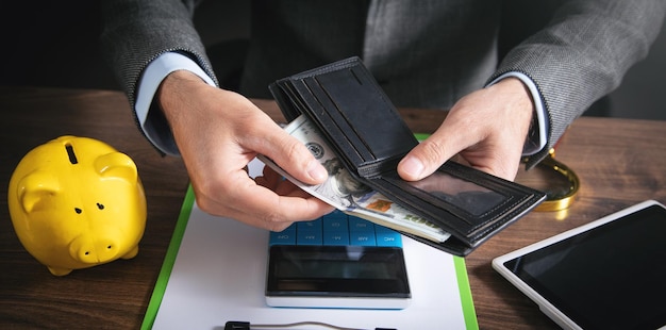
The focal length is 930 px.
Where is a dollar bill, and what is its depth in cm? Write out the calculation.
Pixel: (351, 187)
Opposite edges: (285, 130), (443, 241)
Apparent span = √((443 − 285)² + (241 − 130)²) = 193 px
Physical span ≈ 13.8 cm
Distance = focal length × physical span / apparent span = 930 × 13.8 / 193 = 66.5 cm
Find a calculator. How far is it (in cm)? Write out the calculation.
Pixel: (336, 265)
Opposite edges: (268, 263), (405, 267)
Apparent span = √((405 − 268)² + (267 − 263)²) = 137 px
Physical span ≈ 9.9 cm
Distance = focal length × physical span / apparent span = 930 × 9.9 / 137 = 67.2 cm
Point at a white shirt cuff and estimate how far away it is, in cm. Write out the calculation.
Pixel: (152, 87)
Opposite edges: (148, 138), (173, 52)
Apparent span = √((173 − 148)² + (138 − 52)²) = 90 px
Physical span ≈ 7.3 cm
Distance = focal length × physical span / apparent span = 930 × 7.3 / 90 = 75.4 cm
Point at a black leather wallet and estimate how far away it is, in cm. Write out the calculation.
Pixel: (388, 143)
Opposite edges: (288, 77), (501, 228)
Apparent span = √((501 − 288)² + (228 − 77)²) = 261 px
Physical span ≈ 19.1 cm
Distance = focal length × physical span / apparent span = 930 × 19.1 / 261 = 68.1 cm
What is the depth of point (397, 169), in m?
0.674
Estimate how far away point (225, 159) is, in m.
0.669
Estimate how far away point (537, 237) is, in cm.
71.6
